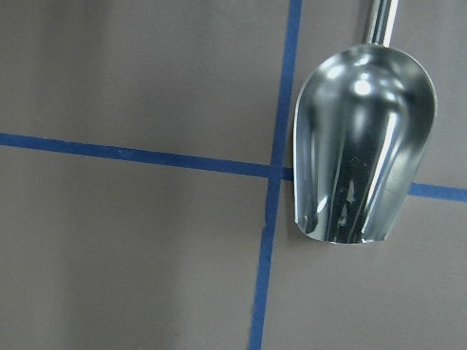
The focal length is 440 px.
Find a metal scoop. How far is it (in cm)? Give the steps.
Pixel: (367, 104)
Endpoints: (309, 77), (432, 117)
Apparent span = √((432 − 309)² + (117 − 77)²) = 129 px
Actual span ≈ 9.1 cm
Distance = focal length × actual span ÷ apparent span = 440 × 9.1 ÷ 129 = 31.0 cm
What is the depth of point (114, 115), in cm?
35.9
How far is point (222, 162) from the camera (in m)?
0.355
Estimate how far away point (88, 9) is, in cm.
36.1
